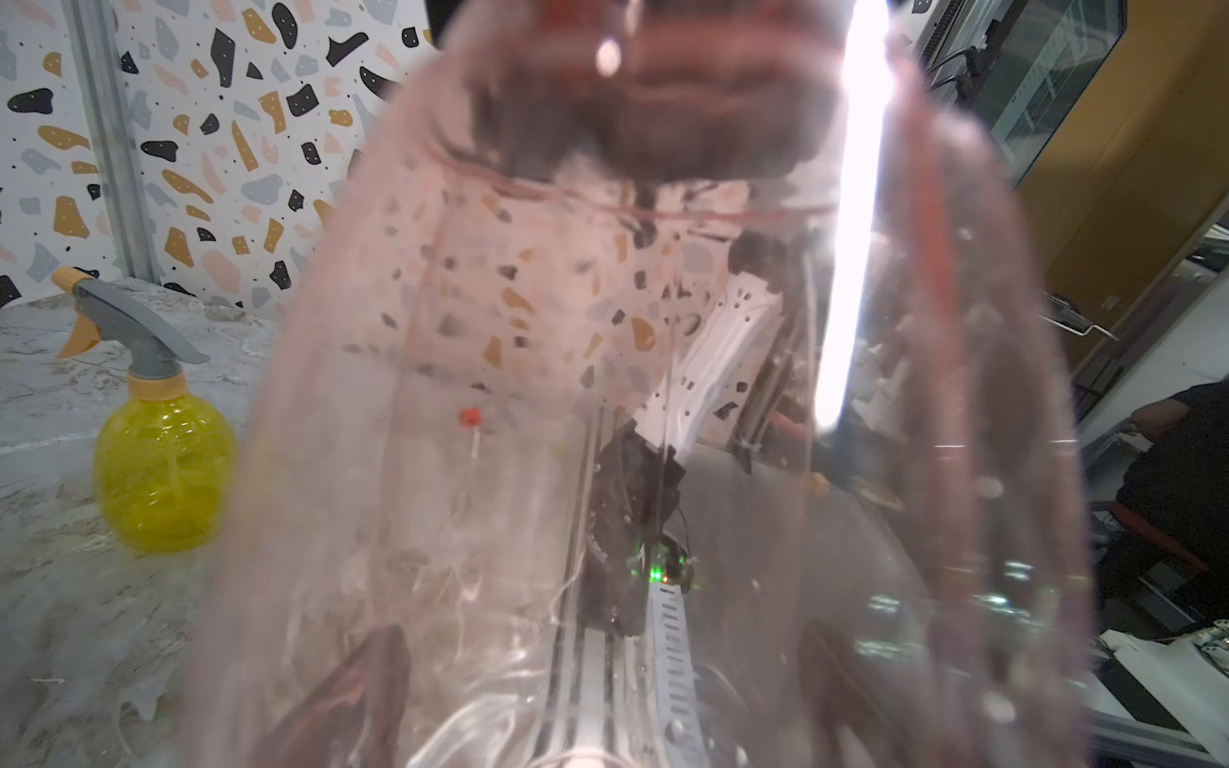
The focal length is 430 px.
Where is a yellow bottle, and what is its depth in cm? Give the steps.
Position in the image: (164, 452)
Opposite edges: (119, 291), (187, 548)
Span in the image = sqrt((187 - 119)**2 + (548 - 291)**2) = 266 px
Real span ~ 19.3 cm
Distance = focal length * real span / span in the image = 430 * 19.3 / 266 = 31.2 cm
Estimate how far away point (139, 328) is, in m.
0.290
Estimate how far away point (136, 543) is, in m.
0.339
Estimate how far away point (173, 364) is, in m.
0.310
